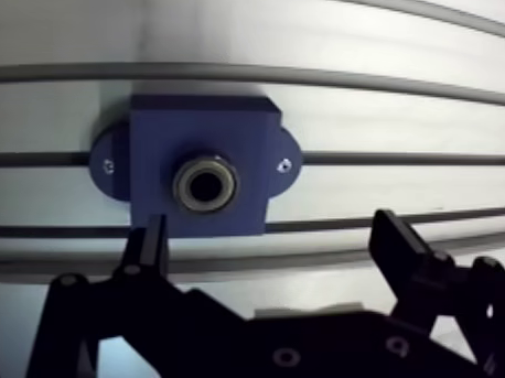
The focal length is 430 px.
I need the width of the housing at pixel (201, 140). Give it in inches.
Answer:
Maybe 3.0 inches.
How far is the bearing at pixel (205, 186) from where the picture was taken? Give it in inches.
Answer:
Around 8.5 inches.
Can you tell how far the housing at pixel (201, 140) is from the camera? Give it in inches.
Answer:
Around 8.2 inches.
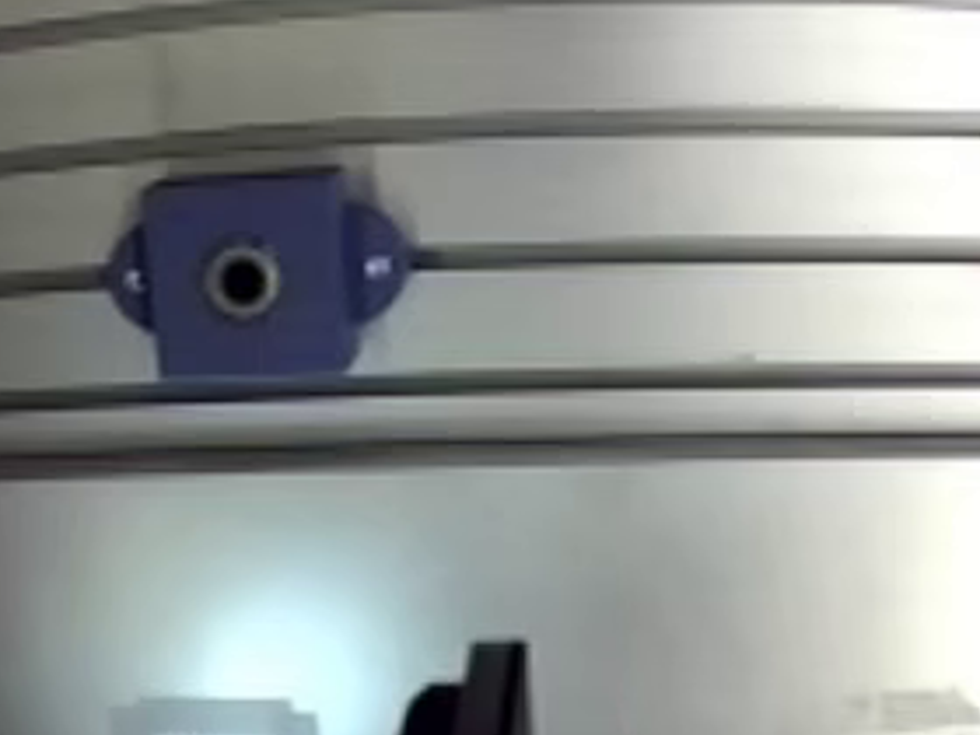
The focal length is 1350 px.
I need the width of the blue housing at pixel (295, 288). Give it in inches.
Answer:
Maybe 3.0 inches.
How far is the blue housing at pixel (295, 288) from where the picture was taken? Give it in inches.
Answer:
Around 19.0 inches.
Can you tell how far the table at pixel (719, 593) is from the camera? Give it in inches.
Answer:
Around 21.5 inches.
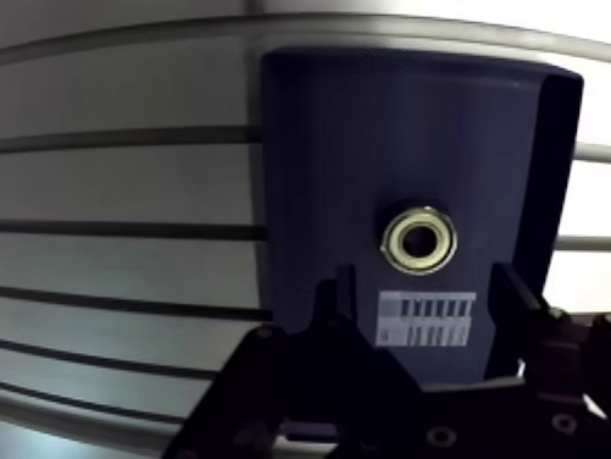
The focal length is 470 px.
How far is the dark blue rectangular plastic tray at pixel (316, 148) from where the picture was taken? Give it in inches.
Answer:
Around 8.0 inches.
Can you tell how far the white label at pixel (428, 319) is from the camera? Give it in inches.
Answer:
Around 9.5 inches.
